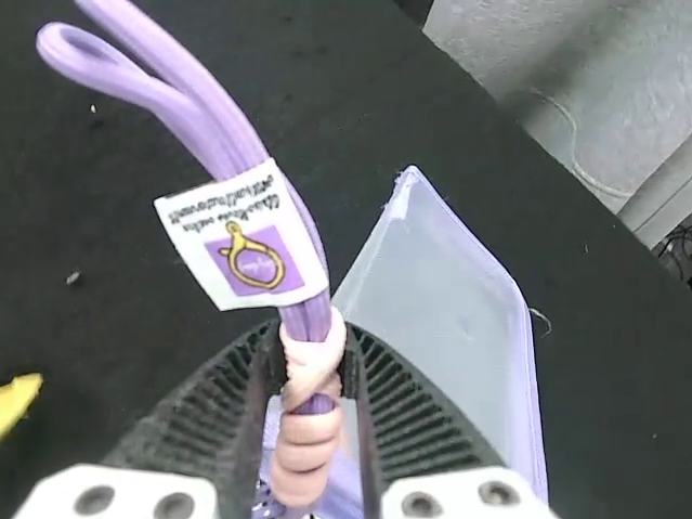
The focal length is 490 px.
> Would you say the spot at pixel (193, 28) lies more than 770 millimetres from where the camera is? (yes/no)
No
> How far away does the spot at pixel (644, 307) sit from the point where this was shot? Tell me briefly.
Depth: 347 millimetres.
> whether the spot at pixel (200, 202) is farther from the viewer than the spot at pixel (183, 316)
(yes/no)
No
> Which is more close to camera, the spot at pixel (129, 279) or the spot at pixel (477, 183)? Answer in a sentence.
Pretty sure it's the spot at pixel (129, 279).
